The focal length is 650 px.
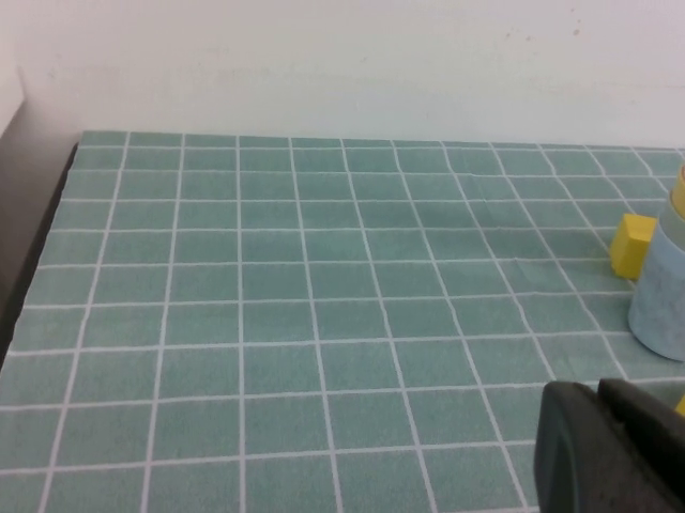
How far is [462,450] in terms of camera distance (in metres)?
0.359

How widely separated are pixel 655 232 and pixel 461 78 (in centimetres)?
26.4

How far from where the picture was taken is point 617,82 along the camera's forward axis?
62.6 centimetres

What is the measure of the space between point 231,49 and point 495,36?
232mm

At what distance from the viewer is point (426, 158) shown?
610mm

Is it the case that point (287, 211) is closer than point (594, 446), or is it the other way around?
point (594, 446)

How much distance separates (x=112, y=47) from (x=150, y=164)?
0.102 metres

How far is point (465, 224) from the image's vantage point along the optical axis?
53.1 centimetres

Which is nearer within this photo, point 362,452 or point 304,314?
point 362,452

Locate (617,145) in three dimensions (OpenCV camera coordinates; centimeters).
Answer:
(27.5, -12.0, 66.4)

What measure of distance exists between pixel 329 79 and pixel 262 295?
244 millimetres

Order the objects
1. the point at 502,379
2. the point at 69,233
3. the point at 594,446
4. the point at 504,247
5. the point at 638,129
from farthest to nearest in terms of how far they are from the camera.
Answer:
the point at 638,129
the point at 504,247
the point at 69,233
the point at 502,379
the point at 594,446

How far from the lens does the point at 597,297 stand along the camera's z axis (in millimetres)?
472

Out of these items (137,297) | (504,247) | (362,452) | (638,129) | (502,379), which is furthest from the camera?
(638,129)

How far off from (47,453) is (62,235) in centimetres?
18.9

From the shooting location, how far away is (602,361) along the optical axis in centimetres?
42.2

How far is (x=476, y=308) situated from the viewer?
45.1 cm

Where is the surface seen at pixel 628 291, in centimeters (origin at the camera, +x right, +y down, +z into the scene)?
(20.8, 2.0, 48.2)

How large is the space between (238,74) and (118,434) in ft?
1.140

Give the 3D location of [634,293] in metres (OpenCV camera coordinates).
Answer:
(0.211, 0.021, 0.480)

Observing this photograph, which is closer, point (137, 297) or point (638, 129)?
point (137, 297)

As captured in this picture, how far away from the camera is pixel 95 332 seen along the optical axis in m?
0.402

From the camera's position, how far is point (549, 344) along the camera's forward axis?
430 mm
